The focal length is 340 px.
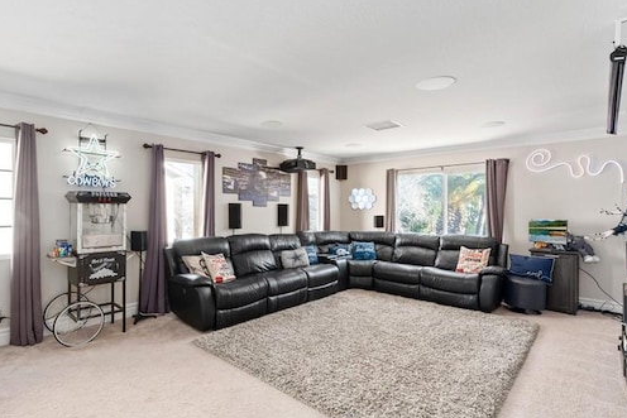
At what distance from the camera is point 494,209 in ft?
18.5

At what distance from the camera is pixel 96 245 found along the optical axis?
346 cm

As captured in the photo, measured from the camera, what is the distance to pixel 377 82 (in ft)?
10.2

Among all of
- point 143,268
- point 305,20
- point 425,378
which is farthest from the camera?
point 143,268

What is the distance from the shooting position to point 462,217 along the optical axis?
6.21 metres

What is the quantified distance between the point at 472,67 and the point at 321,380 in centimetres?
268

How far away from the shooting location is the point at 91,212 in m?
3.58

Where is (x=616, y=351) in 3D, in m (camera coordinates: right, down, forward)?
(2.77, 1.33, 3.41)

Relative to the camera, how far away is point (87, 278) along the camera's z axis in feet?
10.5

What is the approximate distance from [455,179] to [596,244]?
6.85ft

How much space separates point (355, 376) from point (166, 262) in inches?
106

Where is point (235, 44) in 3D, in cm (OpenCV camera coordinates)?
(-54, -110, 233)

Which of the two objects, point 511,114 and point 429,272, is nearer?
point 511,114

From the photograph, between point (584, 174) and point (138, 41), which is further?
point (584, 174)

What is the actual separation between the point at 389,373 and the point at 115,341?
264 cm

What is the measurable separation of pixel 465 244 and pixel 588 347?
7.03 ft

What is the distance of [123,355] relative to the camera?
2.90 metres

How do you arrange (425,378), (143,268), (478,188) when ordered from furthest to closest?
(478,188) > (143,268) > (425,378)

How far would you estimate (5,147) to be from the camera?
10.5 ft

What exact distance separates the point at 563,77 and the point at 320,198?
453cm

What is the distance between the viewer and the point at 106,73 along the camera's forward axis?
8.94ft

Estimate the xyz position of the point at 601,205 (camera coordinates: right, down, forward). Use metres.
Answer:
(3.81, -0.03, 5.03)
